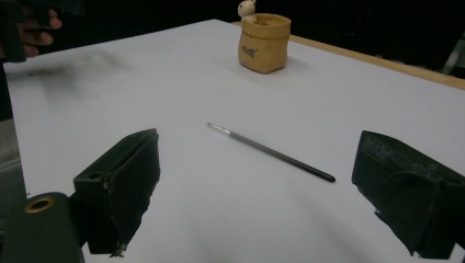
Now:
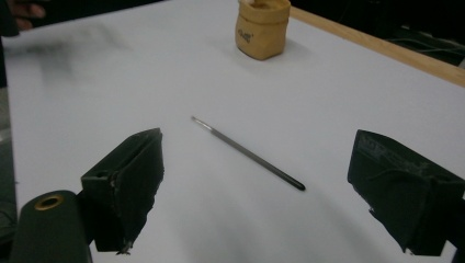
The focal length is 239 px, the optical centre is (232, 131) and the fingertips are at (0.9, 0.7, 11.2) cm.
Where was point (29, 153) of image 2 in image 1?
[37, 164]
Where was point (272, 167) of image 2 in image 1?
[297, 162]
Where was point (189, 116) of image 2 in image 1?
[204, 123]
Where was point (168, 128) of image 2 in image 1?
[180, 133]
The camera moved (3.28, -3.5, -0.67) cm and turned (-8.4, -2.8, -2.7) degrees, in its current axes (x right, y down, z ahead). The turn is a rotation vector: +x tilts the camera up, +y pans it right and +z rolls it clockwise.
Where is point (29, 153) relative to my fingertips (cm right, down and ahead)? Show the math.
In image 1: (37, 164)
Lens distortion: small
Corrected for the turn = (37, 164) rotated by (8.4, 2.8, 2.7) degrees = (56, 120)
Shift in y = 120 − 153 = -33 px
Pixels from centre = 120 − 131 = -11 px
Depth = (focal length × move down − pixels from centre × move ahead) ÷ shift = (239 × (-3.5) − (-11) × (-0.67)) ÷ (-33) = (-836.5 − 7.37) ÷ (-33) = -843.87 ÷ (-33) = 25.6 cm
Right of the camera ≈ -22.0 cm
Down from the camera ≈ 2.5 cm
Offset = (right, down, depth) − fingertips = (-22.0, 2.5, 25.6) − (0.9, 0.7, 11.2) = (-22.9, 1.8, 14.4) cm
Between the fingers? no
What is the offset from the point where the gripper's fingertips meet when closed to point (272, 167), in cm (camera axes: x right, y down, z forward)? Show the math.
In image 1: (297, 162)
Lens distortion: small
Corrected for the turn = (297, 162) rotated by (8.4, 2.8, 2.7) degrees = (308, 130)
Shift in y = 130 − 167 = -37 px
Pixels from centre = 130 − 131 = -1 px
Depth = (focal length × move down − pixels from centre × move ahead) ÷ shift = (239 × (-3.5) − (-1) × (-0.67)) ÷ (-37) = (-836.5 − 0.67) ÷ (-37) = -837.17 ÷ (-37) = 22.6 cm
Right of the camera = (x − centre x) × depth ÷ focal length = (272 − 232) × 22.6 ÷ 239 = 3.8 cm
Down from the camera = (y − centre y) × depth ÷ focal length = (167 − 131) × 22.6 ÷ 239 = 3.4 cm
Offset = (right, down, depth) − fingertips = (3.8, 3.4, 22.6) − (0.9, 0.7, 11.2) = (2.9, 2.7, 11.4) cm
Between the fingers? no
